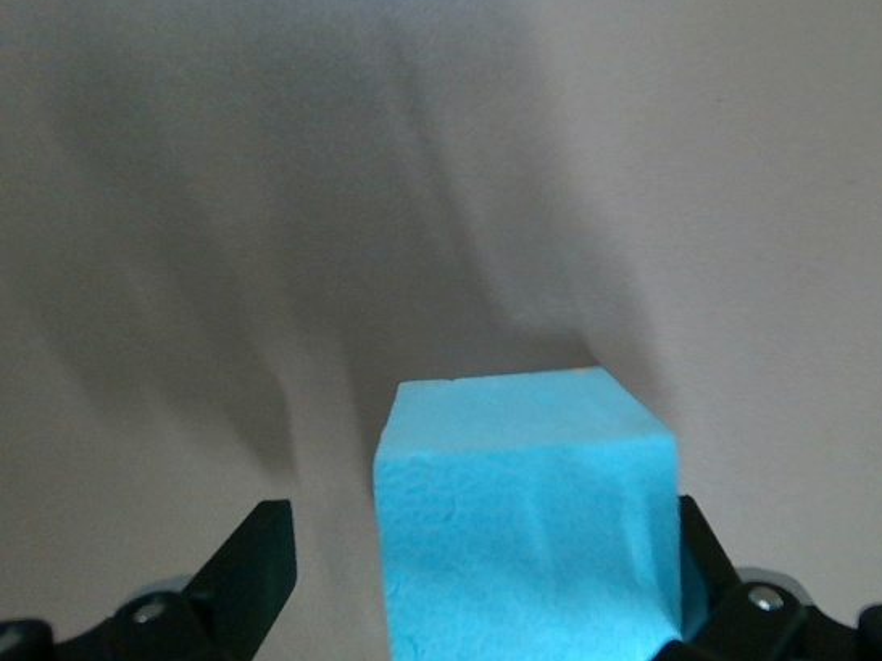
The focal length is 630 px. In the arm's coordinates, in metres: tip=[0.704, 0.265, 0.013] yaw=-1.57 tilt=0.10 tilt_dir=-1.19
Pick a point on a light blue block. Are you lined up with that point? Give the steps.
Light blue block: pixel (526, 519)
Where the gripper would land: (478, 505)
Error right in the image ≈ 0.007 m
Error up in the image ≈ 0.019 m (measured parallel to the ground, though from here the point appears below the landing spot)
Image right, in the arm's axes = (cos(yaw), sin(yaw)) = (cos(-1.57), sin(-1.57)) = (0.001, -1.000)
Image up, in the arm's axes = (-sin(yaw), cos(yaw)) = (1.000, 0.001)
Move = error right × image right + error up × image up = 0.007 × (0.001, -1.000) + 0.019 × (1.000, 0.001) = (0.019, -0.007) m
Goal = tip + move = (0.704, 0.265) + (0.019, -0.007) = (0.723, 0.258) m
Length of the move = √(0.019² + (-0.007)²) = 0.02025 m
Lined up (within 0.02 m)? 0.02025 ≥ 0.02, so no
